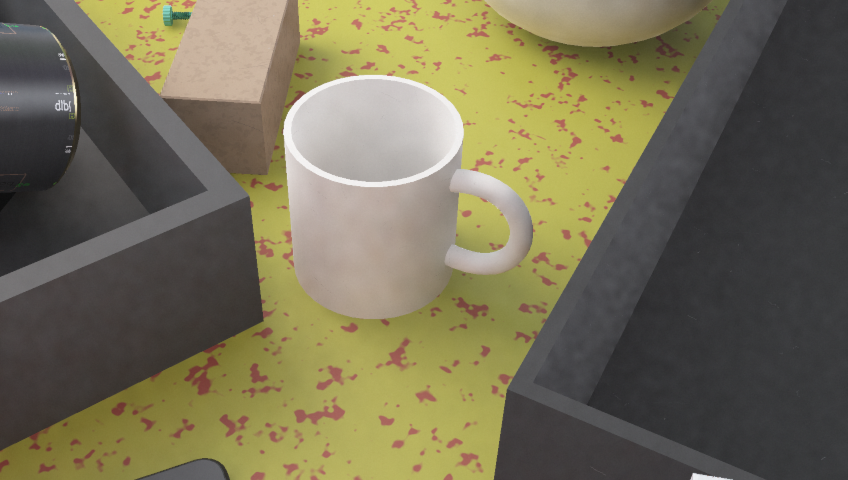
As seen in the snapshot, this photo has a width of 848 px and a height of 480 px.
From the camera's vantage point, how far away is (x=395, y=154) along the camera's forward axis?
1.601ft

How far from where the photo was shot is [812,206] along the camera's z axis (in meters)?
0.52

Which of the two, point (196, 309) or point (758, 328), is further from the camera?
point (758, 328)

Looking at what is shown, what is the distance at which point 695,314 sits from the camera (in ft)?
1.53

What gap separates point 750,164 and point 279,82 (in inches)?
9.96

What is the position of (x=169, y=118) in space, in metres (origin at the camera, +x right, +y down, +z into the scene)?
(-0.109, -0.052, 0.441)

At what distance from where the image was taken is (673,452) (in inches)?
10.79

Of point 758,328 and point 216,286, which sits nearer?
point 216,286

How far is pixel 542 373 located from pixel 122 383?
20.5cm

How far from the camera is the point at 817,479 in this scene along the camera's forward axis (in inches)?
16.02

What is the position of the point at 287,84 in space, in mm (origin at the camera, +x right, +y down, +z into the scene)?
(-76, -87, 578)

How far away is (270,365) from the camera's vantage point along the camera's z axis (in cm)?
44.2

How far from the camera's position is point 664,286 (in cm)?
47.9

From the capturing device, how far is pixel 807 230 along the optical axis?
510mm

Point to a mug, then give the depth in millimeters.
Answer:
[387, 222], 422 millimeters

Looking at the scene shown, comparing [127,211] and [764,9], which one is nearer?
[127,211]

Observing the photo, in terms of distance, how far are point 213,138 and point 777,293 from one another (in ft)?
0.92

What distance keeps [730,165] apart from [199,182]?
11.15 inches
